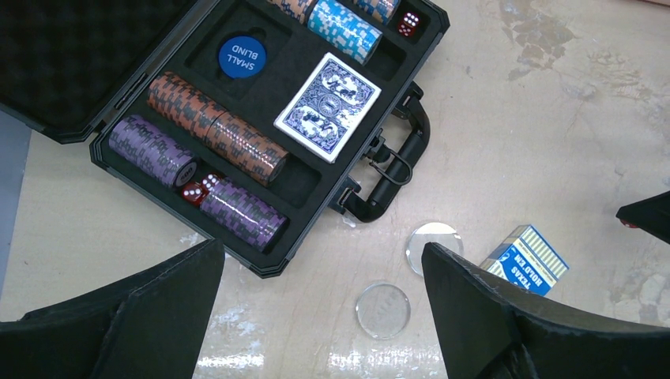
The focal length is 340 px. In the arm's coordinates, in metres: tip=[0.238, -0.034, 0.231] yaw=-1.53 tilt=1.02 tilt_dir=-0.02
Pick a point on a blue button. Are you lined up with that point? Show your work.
Blue button: at (242, 57)
Where the gripper would land if it went straight down: (309, 249)
Error right in the picture ≈ -0.075 m
Error up in the picture ≈ 0.194 m
Picture right, in the arm's axes = (cos(yaw), sin(yaw)) = (cos(-1.53), sin(-1.53)) = (0.041, -0.999)
Picture up, in the arm's axes = (-sin(yaw), cos(yaw)) = (0.999, 0.041)
Move = error right × picture right + error up × picture up = -0.075 × (0.041, -0.999) + 0.194 × (0.999, 0.041) = (0.191, 0.083) m
New position = tip + move = (0.238, -0.034) + (0.191, 0.083) = (0.429, 0.049) m
Distance to move = √(0.191² + 0.083²) = 0.208 m
Lined up (within 0.02 m)? 0.208 ≥ 0.02, so no
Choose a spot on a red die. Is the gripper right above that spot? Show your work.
Red die: at (193, 191)
Where the gripper would land if it went straight down: (309, 249)
Error right in the picture ≈ -0.110 m
Error up in the picture ≈ 0.052 m
Picture right, in the arm's axes = (cos(yaw), sin(yaw)) = (cos(-1.53), sin(-1.53)) = (0.041, -0.999)
Picture up, in the arm's axes = (-sin(yaw), cos(yaw)) = (0.999, 0.041)
Move = error right × picture right + error up × picture up = -0.110 × (0.041, -0.999) + 0.052 × (0.999, 0.041) = (0.047, 0.112) m
New position = tip + move = (0.238, -0.034) + (0.047, 0.112) = (0.285, 0.078) m
Distance to move = √(0.047² + 0.112²) = 0.121 m
Lined up (within 0.02 m)? 0.121 ≥ 0.02, so no
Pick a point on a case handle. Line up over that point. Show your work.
Case handle: at (368, 209)
Where the gripper would land if it went straight down: (309, 249)
Error right in the picture ≈ 0.059 m
Error up in the picture ≈ 0.042 m
Picture right, in the arm's axes = (cos(yaw), sin(yaw)) = (cos(-1.53), sin(-1.53)) = (0.041, -0.999)
Picture up, in the arm's axes = (-sin(yaw), cos(yaw)) = (0.999, 0.041)
Move = error right × picture right + error up × picture up = 0.059 × (0.041, -0.999) + 0.042 × (0.999, 0.041) = (0.044, -0.057) m
New position = tip + move = (0.238, -0.034) + (0.044, -0.057) = (0.282, -0.091) m
Distance to move = √(0.044² + (-0.057)²) = 0.072 m
Already lined up (within 0.02 m)? 0.072 ≥ 0.02, so no
